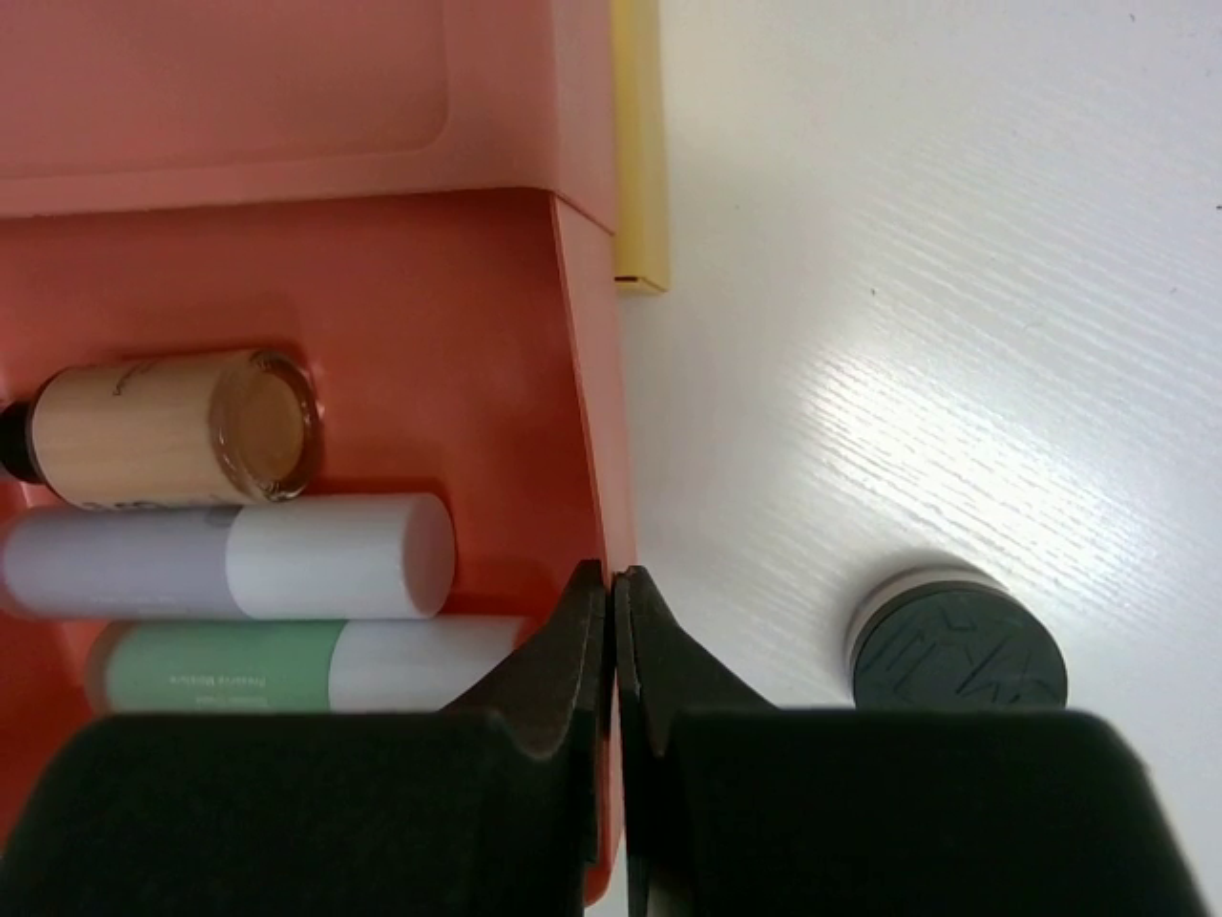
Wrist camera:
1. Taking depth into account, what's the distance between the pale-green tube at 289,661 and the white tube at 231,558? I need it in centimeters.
3.0 cm.
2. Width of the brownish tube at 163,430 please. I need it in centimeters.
3.5 cm.
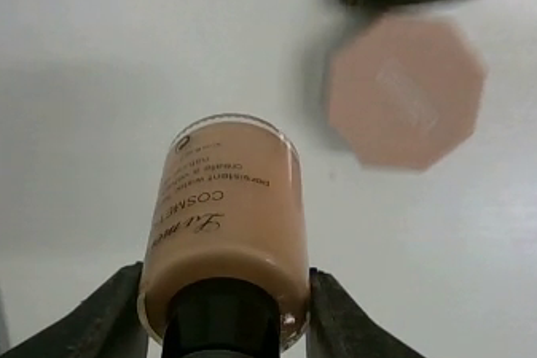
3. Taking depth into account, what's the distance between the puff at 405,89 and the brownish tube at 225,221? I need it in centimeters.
15.1 cm.
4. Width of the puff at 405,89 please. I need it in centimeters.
6.2 cm.
